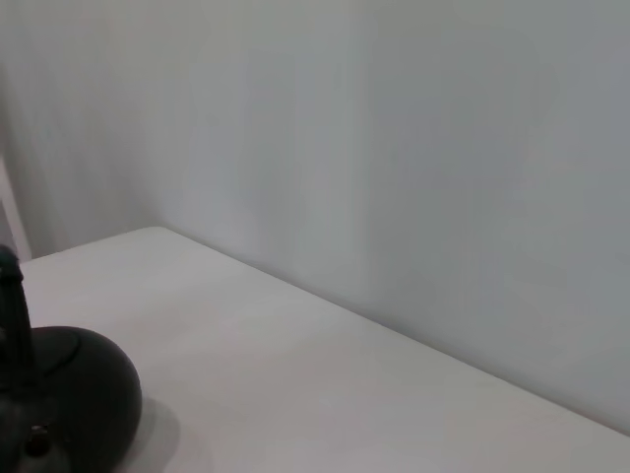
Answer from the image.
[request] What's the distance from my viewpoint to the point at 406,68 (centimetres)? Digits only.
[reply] 42.1
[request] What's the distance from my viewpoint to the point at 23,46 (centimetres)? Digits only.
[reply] 102.0
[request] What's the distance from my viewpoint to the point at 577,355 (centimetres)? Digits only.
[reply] 40.0
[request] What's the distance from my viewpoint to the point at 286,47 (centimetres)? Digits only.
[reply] 50.9
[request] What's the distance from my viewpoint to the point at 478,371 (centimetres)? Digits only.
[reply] 46.0
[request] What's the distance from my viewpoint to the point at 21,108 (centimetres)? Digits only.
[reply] 115.0
